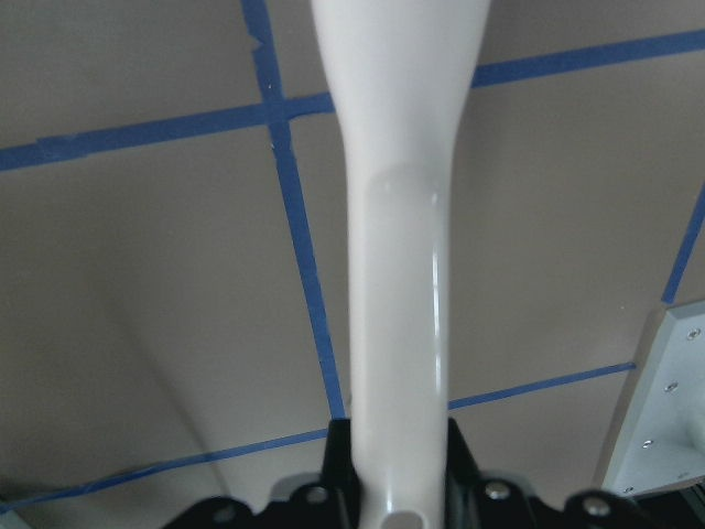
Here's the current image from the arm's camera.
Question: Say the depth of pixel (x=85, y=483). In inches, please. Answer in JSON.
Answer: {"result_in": 14.3}

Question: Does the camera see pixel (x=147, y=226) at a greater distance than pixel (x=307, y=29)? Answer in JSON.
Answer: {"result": true}

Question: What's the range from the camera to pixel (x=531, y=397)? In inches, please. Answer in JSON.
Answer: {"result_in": 15.8}

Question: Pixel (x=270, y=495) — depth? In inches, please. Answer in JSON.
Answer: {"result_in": 16.3}

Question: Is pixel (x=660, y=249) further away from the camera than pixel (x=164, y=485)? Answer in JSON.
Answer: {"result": false}

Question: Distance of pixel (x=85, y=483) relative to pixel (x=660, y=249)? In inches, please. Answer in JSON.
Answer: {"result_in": 16.7}

